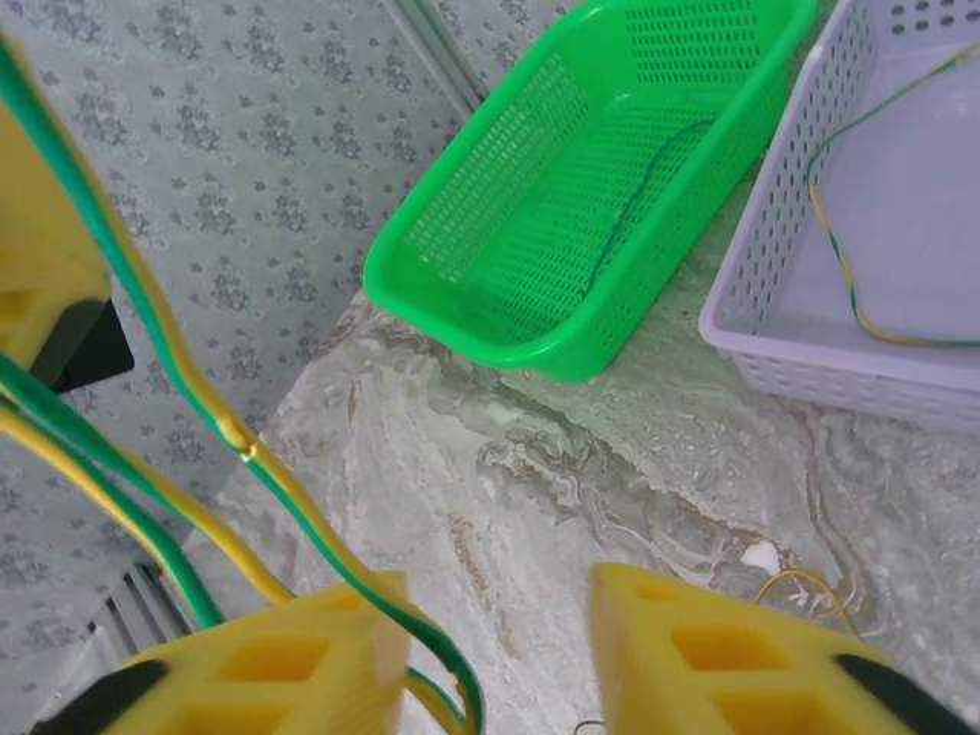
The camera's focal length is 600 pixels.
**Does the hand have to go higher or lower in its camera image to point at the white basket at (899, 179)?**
Up

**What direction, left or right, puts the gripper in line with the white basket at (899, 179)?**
Right

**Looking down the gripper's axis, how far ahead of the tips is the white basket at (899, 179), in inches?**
About 13.8 inches

